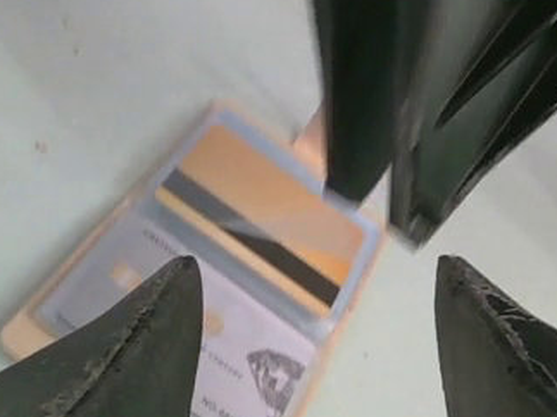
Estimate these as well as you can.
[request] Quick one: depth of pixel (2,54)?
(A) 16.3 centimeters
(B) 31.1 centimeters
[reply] B
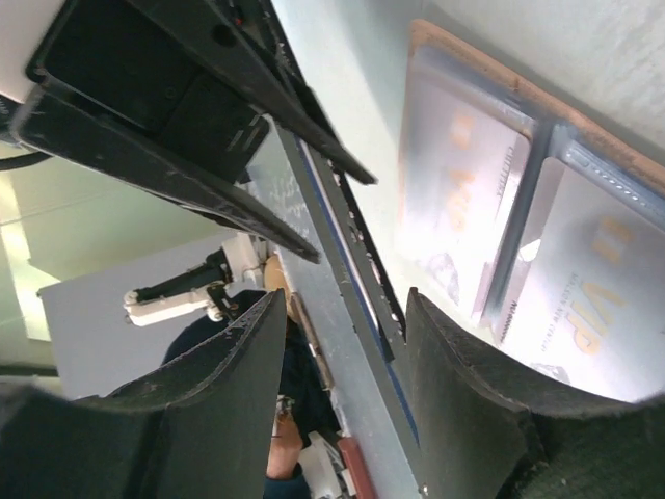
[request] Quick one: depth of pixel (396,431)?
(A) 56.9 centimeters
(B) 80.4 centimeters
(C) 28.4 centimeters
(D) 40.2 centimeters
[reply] D
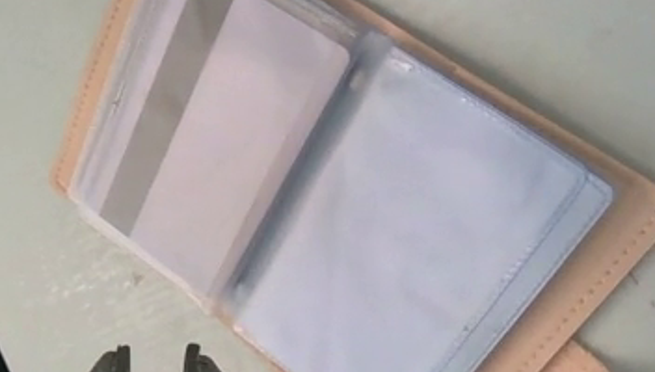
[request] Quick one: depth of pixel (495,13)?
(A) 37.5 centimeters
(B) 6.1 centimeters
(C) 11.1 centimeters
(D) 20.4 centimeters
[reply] D
